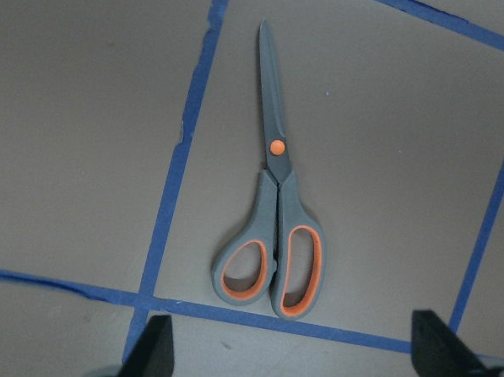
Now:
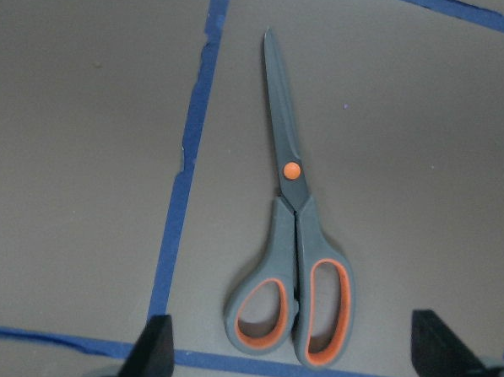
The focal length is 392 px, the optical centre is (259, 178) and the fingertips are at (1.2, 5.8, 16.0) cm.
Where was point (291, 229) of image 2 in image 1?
[274, 198]
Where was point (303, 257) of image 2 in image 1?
[283, 223]
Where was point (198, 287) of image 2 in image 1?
[190, 245]
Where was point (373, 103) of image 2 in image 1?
[351, 92]
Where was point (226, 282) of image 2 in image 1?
[215, 242]
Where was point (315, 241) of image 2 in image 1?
[294, 210]
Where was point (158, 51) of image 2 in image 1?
[165, 33]
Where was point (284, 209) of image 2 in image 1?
[268, 181]
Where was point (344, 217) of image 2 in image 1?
[320, 190]
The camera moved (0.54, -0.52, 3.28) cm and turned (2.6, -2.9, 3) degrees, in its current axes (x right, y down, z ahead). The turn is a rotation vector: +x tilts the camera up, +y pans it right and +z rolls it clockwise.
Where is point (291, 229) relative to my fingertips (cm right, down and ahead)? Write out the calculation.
Match in image 1: (274, 198)
Lens distortion: small
With the camera's turn undone = (274, 198) rotated by (-2.6, 2.9, -3) degrees = (296, 215)
Parallax in y = 215 - 229 = -14 px
Pixels from centre = 215 - 178 = 37 px
Depth = (focal length · move down - pixels from centre · move ahead) / parallax = (392 · (-0.52) - 37 · 3.28) / (-14) = (-203.84 - 121.36) / (-14) = -325.2 / (-14) = 23.2 cm
Right of the camera = (x - centre x) · depth / focal length = (291 - 259) · 23.2 / 392 = 1.9 cm
Down from the camera = (y - centre y) · depth / focal length = (229 - 178) · 23.2 / 392 = 3.0 cm
Offset = (right, down, depth) - fingertips = (1.9, 3.0, 23.2) - (1.2, 5.8, 16.0) = (0.7, -2.8, 7.2) cm
If I closed now, would that point be between the fingertips? no
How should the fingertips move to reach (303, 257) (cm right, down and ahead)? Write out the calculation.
Match in image 1: (283, 223)
Lens distortion: small
With the camera's turn undone = (283, 223) rotated by (-2.6, 2.9, -3) degrees = (306, 240)
Parallax in y = 240 - 257 = -17 px
Pixels from centre = 240 - 178 = 62 px
Depth = (focal length · move down - pixels from centre · move ahead) / parallax = (392 · (-0.52) - 62 · 3.28) / (-17) = (-203.84 - 203.36) / (-17) = -407.2 / (-17) = 24.0 cm
Right of the camera = (x - centre x) · depth / focal length = (303 - 259) · 24.0 / 392 = 2.7 cm
Down from the camera = (y - centre y) · depth / focal length = (257 - 178) · 24.0 / 392 = 4.8 cm
Offset = (right, down, depth) - fingertips = (2.7, 4.8, 24.0) - (1.2, 5.8, 16.0) = (1.5, -1.0, 8.0) cm
If I closed now, would that point be between the fingertips? no
